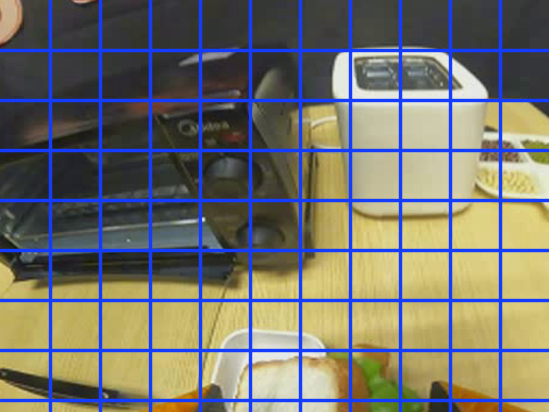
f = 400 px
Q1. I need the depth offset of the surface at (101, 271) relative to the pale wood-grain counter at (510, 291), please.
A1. Around 10.4 cm.

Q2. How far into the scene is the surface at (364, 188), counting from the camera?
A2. Around 33.3 cm.

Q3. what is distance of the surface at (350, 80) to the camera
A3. Around 30.7 cm.

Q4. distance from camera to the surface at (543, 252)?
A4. Around 27.2 cm.

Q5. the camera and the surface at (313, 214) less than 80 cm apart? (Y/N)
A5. Y.

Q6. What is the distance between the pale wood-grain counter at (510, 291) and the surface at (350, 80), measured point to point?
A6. Around 22.8 cm.

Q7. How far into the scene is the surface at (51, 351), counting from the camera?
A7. Around 31.8 cm.

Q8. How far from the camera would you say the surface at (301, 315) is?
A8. Around 28.5 cm.

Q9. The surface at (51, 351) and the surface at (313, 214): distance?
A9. Around 29.9 cm.

